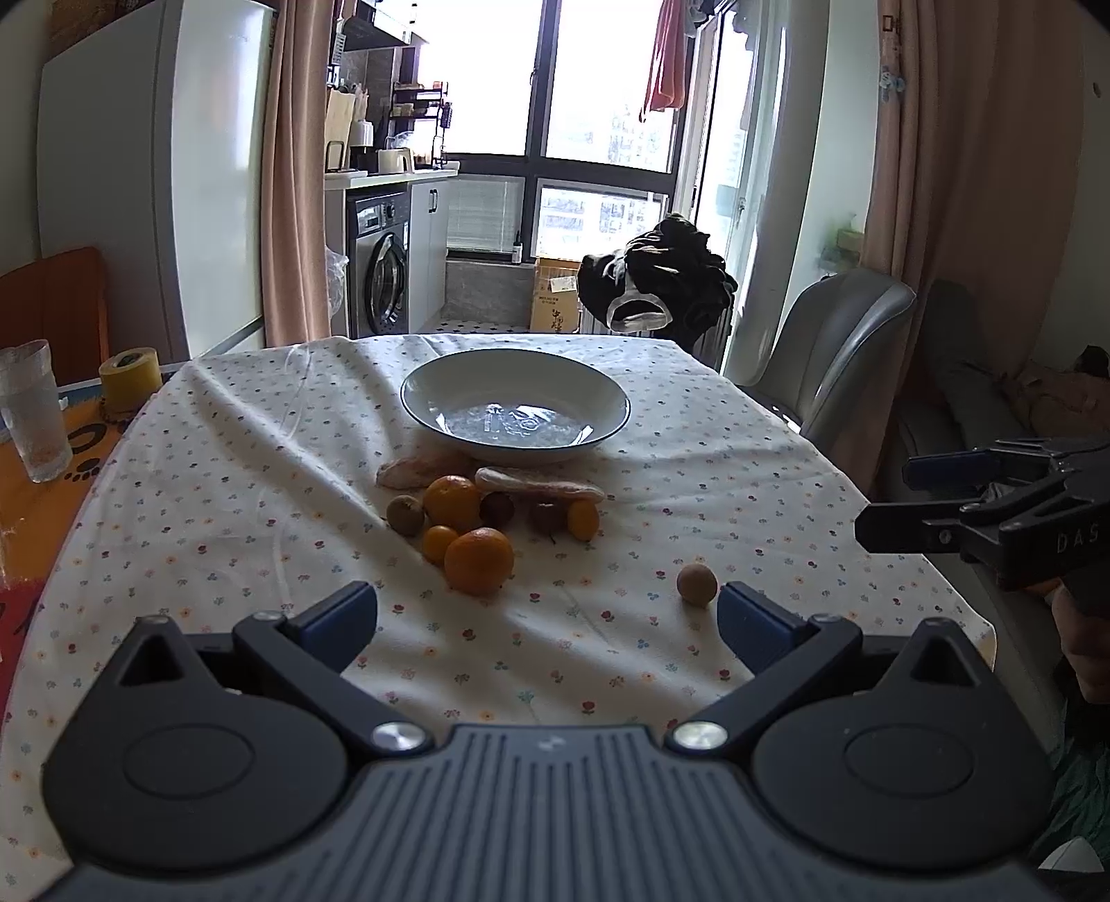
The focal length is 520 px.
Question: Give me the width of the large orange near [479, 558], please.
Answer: About 1.6 in.

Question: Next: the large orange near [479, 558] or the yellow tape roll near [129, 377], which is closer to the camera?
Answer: The large orange.

